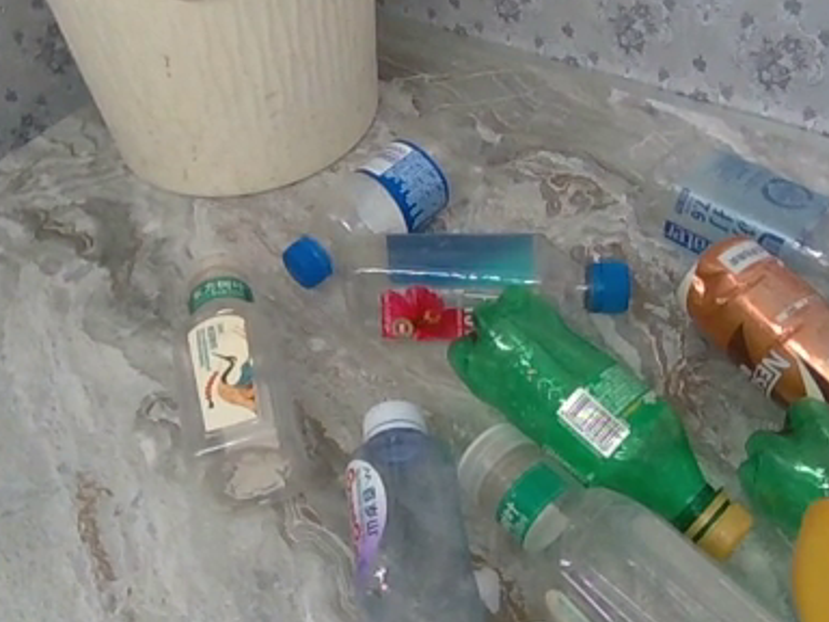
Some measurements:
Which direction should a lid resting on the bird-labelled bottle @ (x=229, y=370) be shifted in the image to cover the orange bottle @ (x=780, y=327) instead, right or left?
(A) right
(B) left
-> A
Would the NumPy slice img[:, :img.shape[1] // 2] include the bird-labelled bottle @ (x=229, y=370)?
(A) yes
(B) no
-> A
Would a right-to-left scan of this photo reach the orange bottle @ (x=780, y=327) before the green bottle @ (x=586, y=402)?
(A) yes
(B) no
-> A
